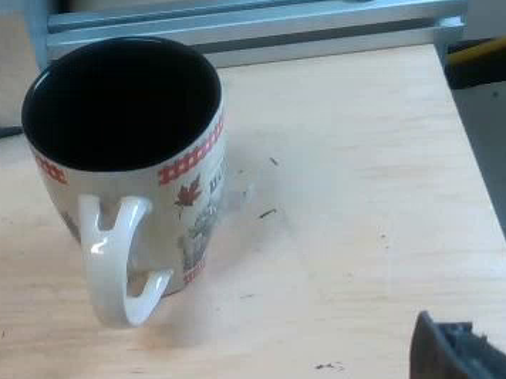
Input: What size is the mug located at 122,115 along its longest edge? Tell me briefly.
Output: Looks like 4.8 in.
Input: the mug located at 122,115 how wide
Tell me briefly.
Output: Best guess: 3.0 in.
